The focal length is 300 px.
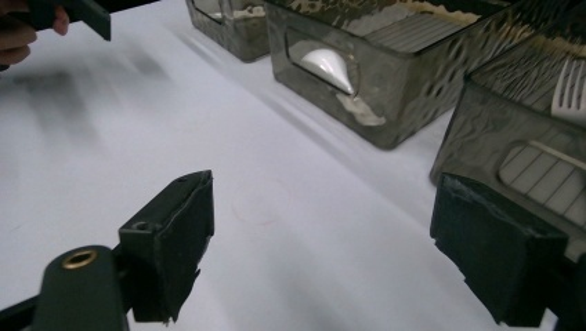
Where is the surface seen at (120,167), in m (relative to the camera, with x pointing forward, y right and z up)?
(0.232, -0.133, -0.002)

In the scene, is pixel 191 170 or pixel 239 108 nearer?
pixel 191 170

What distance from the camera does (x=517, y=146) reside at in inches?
5.58

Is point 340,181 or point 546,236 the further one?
point 340,181

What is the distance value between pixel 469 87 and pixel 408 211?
0.256ft

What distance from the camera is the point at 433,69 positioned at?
191 millimetres

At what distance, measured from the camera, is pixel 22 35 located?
0.923 feet

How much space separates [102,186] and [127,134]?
0.191ft

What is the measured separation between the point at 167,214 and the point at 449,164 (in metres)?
0.166

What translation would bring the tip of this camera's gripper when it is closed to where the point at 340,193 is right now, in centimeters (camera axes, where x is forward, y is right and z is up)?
(8.5, 2.3, -1.2)

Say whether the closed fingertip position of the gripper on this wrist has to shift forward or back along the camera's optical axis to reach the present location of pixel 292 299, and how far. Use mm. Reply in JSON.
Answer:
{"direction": "forward", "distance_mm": 43}

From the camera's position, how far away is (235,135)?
0.246m

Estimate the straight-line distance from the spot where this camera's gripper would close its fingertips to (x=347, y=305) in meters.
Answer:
0.077

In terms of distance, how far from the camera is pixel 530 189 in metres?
0.191

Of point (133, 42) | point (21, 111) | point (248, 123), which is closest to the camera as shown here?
point (248, 123)

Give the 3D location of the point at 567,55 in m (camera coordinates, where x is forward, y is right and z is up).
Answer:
(0.266, 0.245, 0.098)

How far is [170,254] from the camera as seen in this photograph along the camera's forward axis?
2.61 inches

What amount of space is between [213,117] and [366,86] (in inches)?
5.37

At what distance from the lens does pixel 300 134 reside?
0.241 metres

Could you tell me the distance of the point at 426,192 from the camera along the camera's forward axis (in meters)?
0.193

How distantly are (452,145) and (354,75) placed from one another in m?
0.078

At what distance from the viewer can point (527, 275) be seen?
64 millimetres

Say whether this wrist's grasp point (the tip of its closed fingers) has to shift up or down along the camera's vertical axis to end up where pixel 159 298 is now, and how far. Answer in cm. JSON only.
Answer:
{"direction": "down", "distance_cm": 2.2}

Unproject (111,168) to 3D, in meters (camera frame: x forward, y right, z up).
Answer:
(0.232, -0.141, -0.003)

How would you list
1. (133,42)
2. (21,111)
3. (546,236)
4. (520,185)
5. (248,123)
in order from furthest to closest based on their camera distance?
(133,42), (21,111), (248,123), (520,185), (546,236)

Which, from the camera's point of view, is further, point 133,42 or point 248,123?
point 133,42

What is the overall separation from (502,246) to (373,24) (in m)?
0.354
